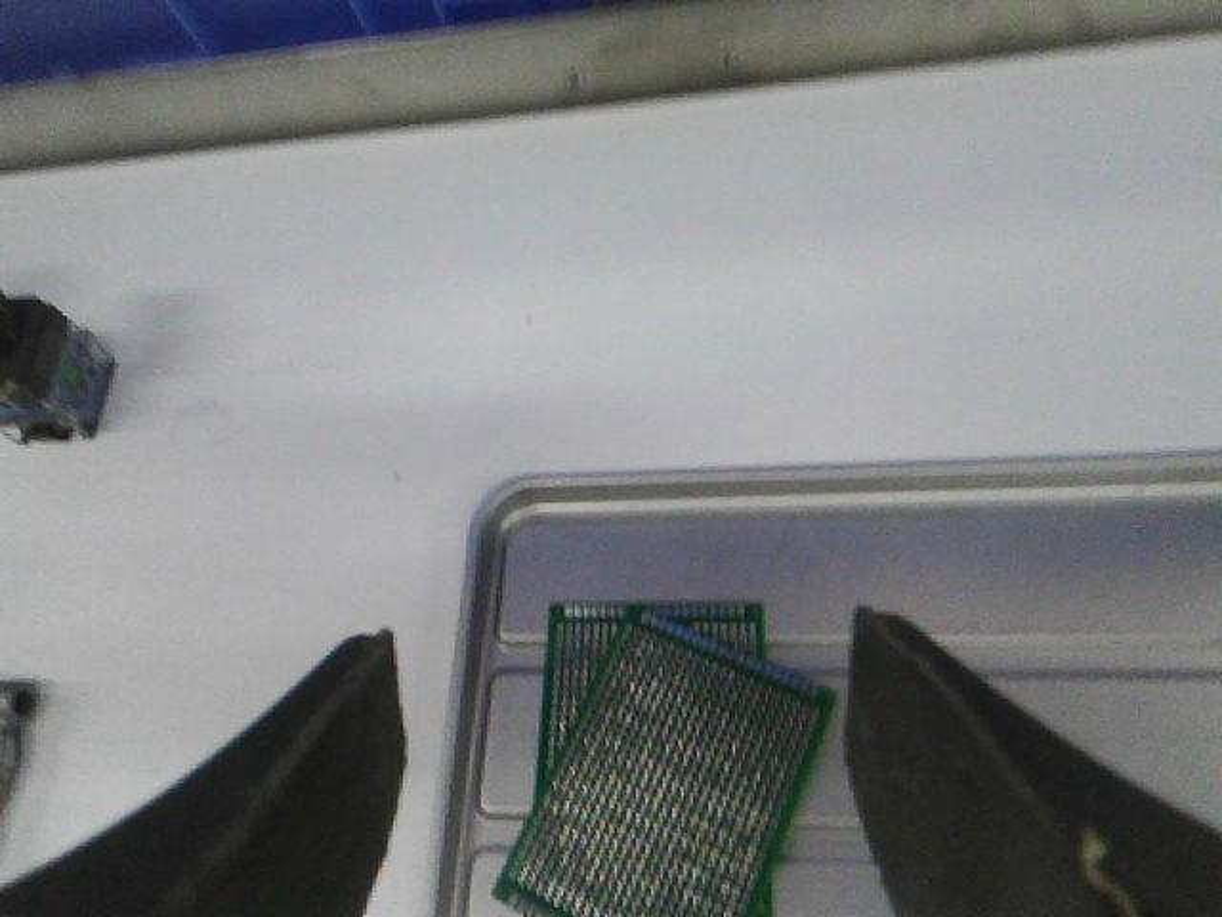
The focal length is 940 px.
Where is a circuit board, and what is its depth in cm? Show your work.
Pixel: (665, 791)
Opposite edges: (561, 754), (781, 840)
Apparent size = √((781 - 561)² + (840 - 754)²) = 236 px
True size ≈ 5.9 cm
Distance from the camera = focal length × true size / apparent size = 940 × 5.9 / 236 = 23.5 cm
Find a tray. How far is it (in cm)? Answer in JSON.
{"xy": [764, 493], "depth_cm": 27.3}
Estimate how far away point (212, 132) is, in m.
0.386
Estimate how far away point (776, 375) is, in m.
0.296
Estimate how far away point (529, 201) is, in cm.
34.8
